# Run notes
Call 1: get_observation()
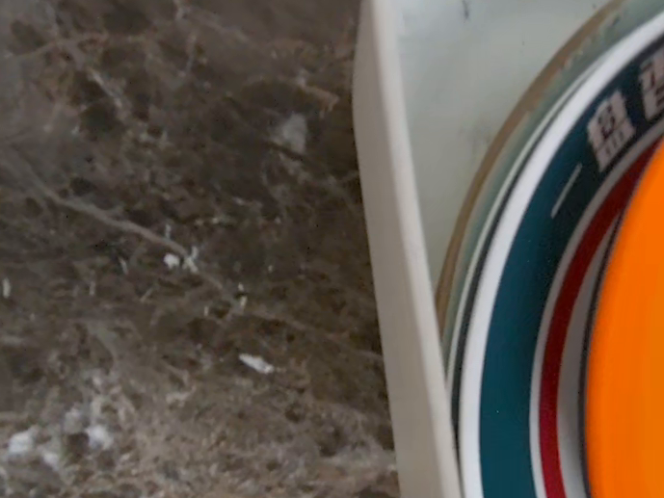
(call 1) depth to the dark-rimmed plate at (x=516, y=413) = 120 mm
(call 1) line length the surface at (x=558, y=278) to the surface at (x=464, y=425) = 33 mm
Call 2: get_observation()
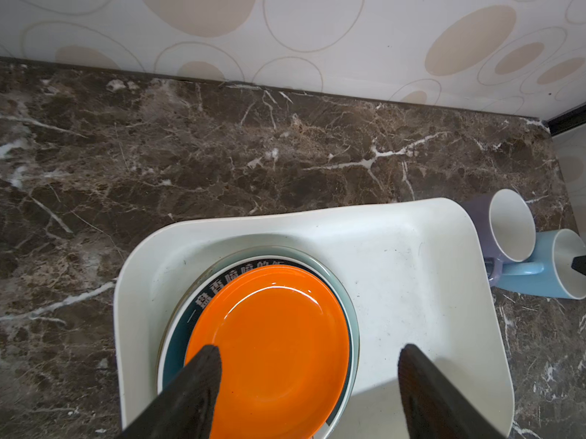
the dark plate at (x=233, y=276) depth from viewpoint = 235 mm
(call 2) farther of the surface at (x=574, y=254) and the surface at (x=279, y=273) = the surface at (x=574, y=254)
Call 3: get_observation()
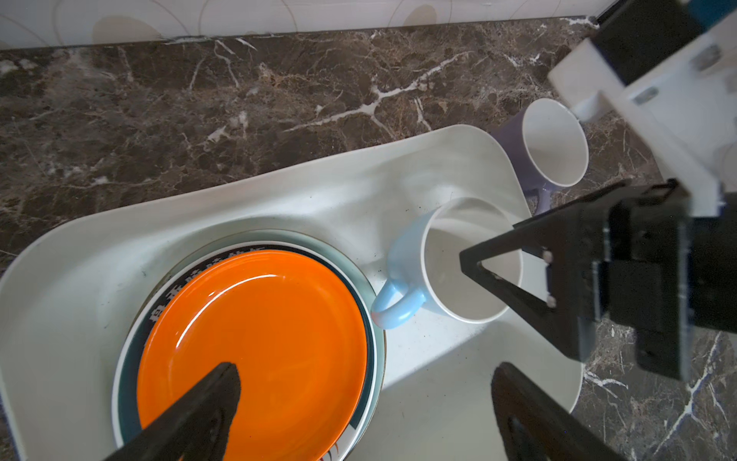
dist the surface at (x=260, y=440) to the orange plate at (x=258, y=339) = 63 mm
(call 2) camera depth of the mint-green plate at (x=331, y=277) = 277 mm
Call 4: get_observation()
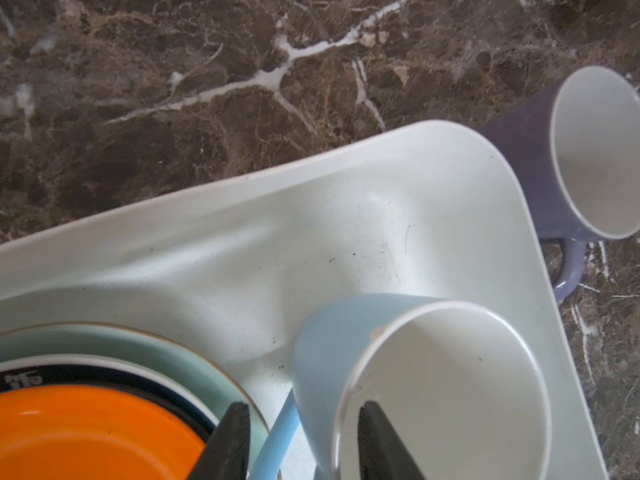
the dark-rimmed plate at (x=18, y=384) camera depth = 116 mm
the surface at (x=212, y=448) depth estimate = 70 mm
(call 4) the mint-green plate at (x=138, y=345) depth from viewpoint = 138 mm
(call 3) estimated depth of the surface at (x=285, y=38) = 283 mm
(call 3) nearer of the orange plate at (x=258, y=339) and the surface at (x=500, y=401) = the surface at (x=500, y=401)
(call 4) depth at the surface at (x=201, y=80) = 184 mm
